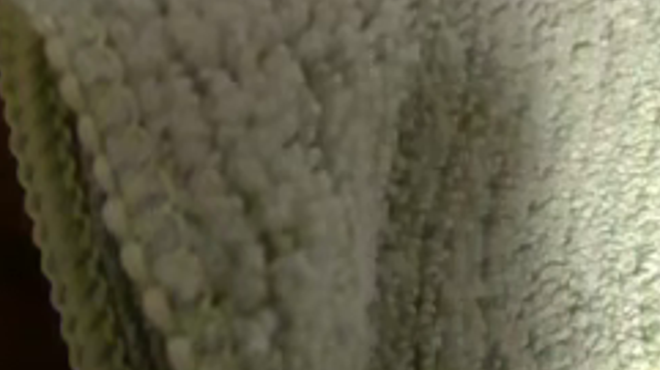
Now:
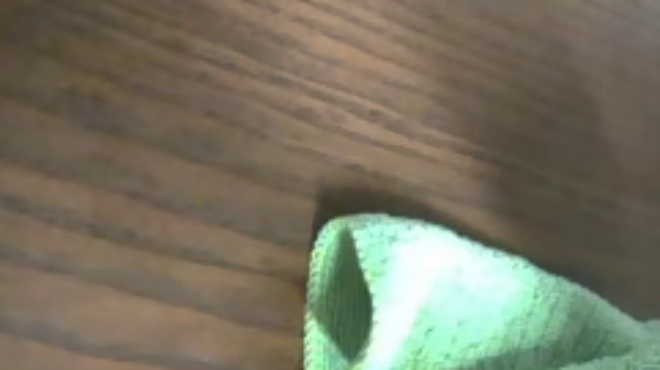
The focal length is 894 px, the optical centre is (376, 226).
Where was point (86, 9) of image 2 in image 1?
out of view
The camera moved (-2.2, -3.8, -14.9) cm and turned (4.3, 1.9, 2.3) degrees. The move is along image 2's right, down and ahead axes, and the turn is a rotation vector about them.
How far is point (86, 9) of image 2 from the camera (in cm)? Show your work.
Same point in image 1: out of view, so can't triangulate
Depth ≈ 19.0 cm
